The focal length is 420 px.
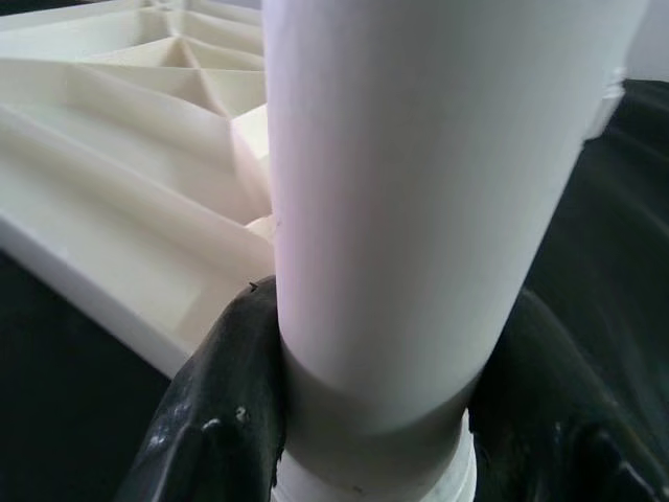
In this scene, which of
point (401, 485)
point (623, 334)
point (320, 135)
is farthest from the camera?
point (623, 334)

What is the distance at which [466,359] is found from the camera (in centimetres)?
5.9

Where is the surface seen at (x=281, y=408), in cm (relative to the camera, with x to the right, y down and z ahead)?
(-0.8, 2.6, 6.6)

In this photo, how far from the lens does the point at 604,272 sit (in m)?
0.201

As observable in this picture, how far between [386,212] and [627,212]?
25.1 cm

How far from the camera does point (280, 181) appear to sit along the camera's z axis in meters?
0.055

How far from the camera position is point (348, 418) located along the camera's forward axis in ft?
0.209

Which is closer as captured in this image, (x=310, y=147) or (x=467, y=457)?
(x=310, y=147)

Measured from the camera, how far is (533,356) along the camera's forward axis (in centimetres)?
6.0

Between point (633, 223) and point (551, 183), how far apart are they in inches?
9.00

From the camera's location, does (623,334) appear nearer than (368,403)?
No

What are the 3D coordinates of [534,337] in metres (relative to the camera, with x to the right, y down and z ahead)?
(0.030, 0.014, 0.062)

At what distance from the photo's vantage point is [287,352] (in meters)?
0.064

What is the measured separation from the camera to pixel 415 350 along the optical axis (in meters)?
0.056

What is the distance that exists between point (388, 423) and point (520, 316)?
0.085 ft

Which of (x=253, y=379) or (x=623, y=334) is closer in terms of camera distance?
(x=253, y=379)

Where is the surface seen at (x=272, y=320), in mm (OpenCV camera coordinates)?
(-10, 12, 67)

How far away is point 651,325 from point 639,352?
0.066 feet

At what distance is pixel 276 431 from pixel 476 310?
0.035 m

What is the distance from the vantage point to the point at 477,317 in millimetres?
55

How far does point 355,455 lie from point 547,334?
0.036 metres

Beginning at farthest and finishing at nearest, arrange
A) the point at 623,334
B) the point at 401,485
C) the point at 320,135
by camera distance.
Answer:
the point at 623,334 → the point at 401,485 → the point at 320,135

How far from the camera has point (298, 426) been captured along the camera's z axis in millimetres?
70
